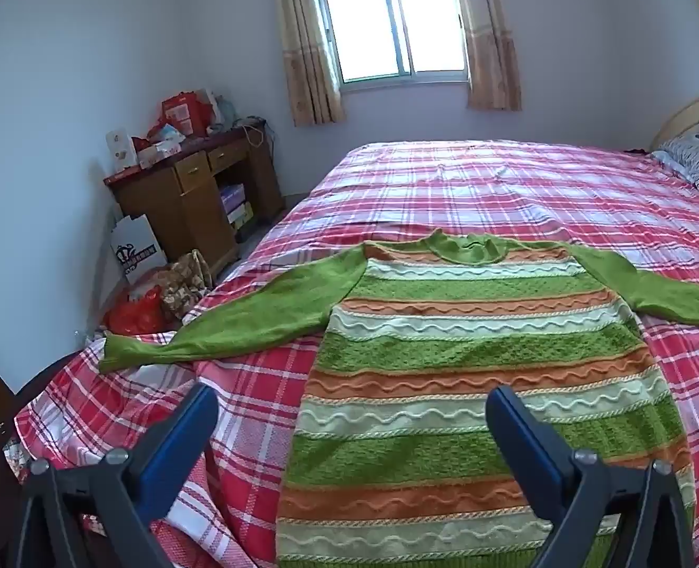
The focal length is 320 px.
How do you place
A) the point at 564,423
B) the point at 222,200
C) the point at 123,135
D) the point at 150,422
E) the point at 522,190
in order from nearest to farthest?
the point at 564,423 → the point at 150,422 → the point at 522,190 → the point at 123,135 → the point at 222,200

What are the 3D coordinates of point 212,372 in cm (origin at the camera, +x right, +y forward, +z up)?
(-15.7, 33.6, -10.0)

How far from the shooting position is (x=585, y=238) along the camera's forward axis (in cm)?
47.2

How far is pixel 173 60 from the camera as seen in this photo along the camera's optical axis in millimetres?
1709

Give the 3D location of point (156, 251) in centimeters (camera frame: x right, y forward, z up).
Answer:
(-107.3, 156.6, 18.9)

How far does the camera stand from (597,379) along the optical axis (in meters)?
0.24

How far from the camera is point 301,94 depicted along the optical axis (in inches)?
75.42

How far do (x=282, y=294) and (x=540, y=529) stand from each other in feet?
1.34

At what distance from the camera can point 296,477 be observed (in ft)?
0.79

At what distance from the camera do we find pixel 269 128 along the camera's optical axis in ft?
7.14

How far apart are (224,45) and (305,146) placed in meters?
1.10

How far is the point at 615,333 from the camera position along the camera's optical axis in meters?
0.28

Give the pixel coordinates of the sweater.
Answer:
(469, 390)

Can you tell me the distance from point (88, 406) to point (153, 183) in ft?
4.66

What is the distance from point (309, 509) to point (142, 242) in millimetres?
1764

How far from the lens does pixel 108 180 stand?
1369mm

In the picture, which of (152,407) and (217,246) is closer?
(152,407)

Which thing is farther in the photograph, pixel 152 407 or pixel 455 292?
pixel 455 292
